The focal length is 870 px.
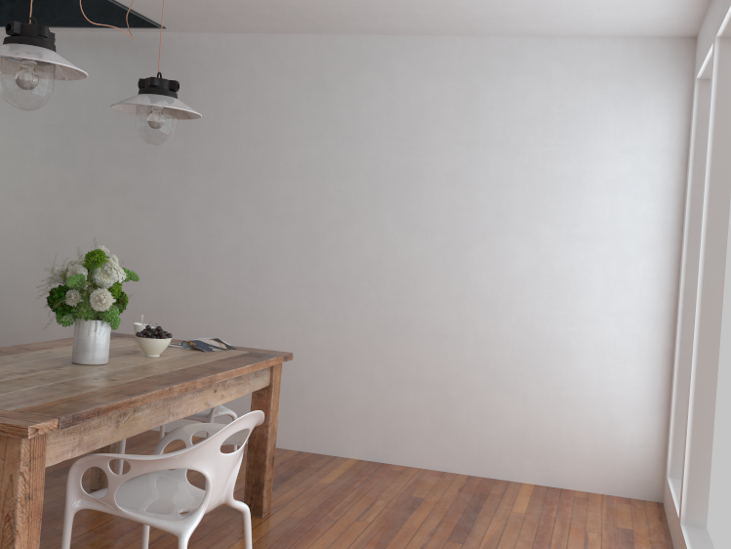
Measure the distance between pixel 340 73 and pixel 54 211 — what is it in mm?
2109

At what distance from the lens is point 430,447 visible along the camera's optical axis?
5.01 metres

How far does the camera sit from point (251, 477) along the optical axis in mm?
3950

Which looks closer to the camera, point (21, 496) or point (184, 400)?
point (21, 496)

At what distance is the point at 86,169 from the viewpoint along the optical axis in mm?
5607

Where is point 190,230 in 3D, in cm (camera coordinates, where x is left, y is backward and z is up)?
(109, -541, 28)

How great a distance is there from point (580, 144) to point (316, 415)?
2.20 meters

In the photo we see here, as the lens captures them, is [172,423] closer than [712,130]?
No

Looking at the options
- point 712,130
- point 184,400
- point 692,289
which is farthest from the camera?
point 692,289

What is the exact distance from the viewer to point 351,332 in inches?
202

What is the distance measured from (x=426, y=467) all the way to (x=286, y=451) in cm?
84

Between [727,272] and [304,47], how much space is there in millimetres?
3273

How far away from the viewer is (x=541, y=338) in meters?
4.84

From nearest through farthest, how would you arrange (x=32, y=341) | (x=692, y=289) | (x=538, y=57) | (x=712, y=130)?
(x=712, y=130)
(x=692, y=289)
(x=538, y=57)
(x=32, y=341)

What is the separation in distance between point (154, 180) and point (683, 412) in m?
3.40

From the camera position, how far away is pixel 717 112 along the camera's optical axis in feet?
12.0

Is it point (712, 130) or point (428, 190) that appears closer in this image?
point (712, 130)

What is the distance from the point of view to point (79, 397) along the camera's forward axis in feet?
8.61

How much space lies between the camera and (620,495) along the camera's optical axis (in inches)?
186

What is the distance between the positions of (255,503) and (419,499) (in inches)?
35.4

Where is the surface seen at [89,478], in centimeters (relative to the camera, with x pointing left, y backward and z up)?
(137, -436, -101)

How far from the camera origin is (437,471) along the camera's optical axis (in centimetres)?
499

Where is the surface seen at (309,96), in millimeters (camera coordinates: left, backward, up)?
(336, -5188, 1075)
